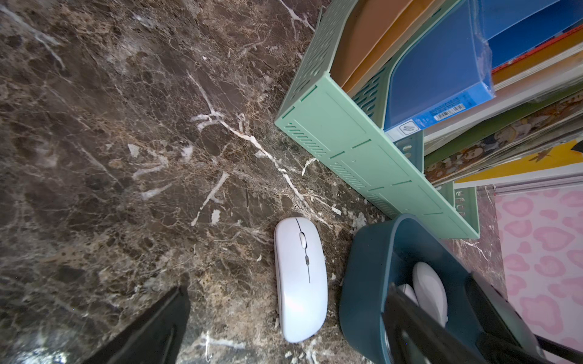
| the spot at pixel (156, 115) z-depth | 18.0 centimetres. |
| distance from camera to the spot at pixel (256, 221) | 20.9 centimetres. |
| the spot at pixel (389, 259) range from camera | 20.7 centimetres. |
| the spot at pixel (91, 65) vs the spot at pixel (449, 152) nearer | The spot at pixel (91, 65). |
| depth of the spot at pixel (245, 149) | 22.0 centimetres. |
